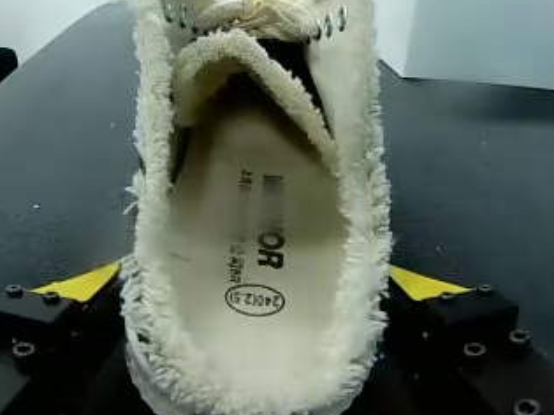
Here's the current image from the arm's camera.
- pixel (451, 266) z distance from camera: 151 mm
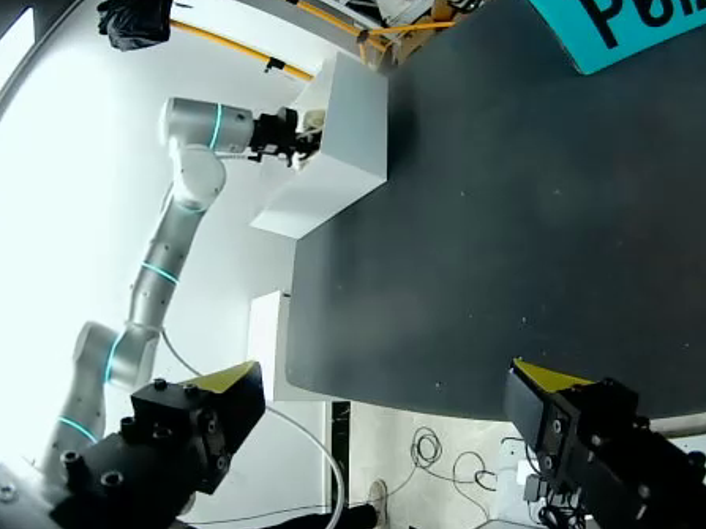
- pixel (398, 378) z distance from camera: 461 mm
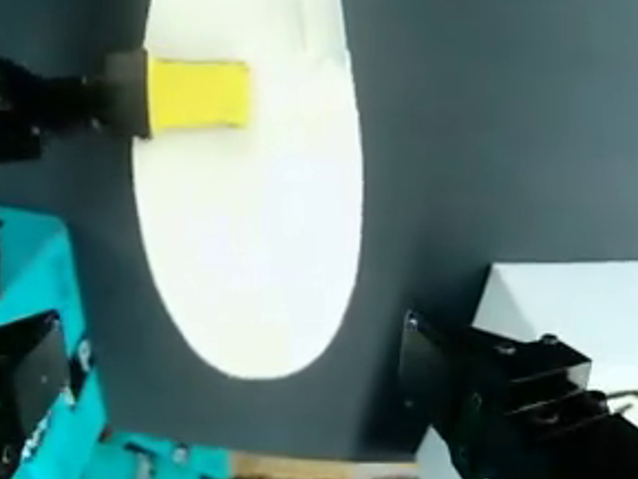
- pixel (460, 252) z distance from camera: 396 mm
